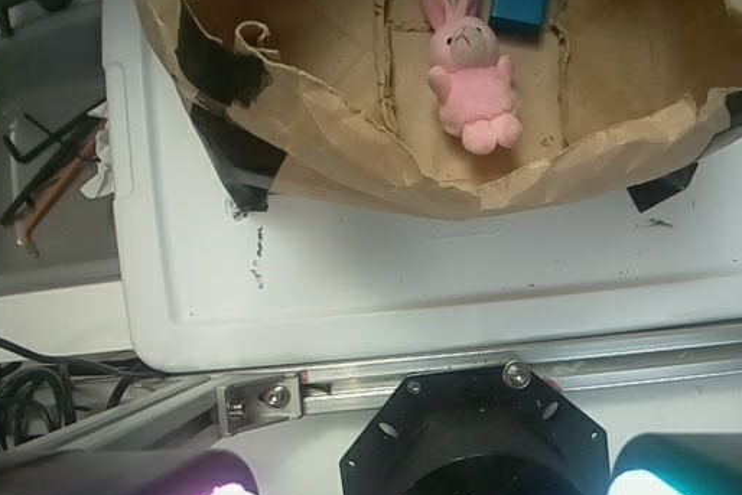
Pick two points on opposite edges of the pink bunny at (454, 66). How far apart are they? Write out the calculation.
True size ~ 3.8 cm
Edge pixels: (429, 75), (497, 54)
Apparent size = sqrt((497 - 429)**2 + (75 - 54)**2) = 71 px
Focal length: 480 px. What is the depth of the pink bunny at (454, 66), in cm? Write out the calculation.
Distance = focal length * true size / apparent size = 480 * 3.8 / 71 = 25.7 cm
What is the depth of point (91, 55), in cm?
35.0
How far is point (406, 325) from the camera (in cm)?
28.7
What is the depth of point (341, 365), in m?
0.292
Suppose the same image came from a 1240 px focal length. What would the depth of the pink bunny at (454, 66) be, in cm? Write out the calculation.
Distance = focal length * true size / apparent size = 1240 * 3.8 / 71 = 66.4 cm
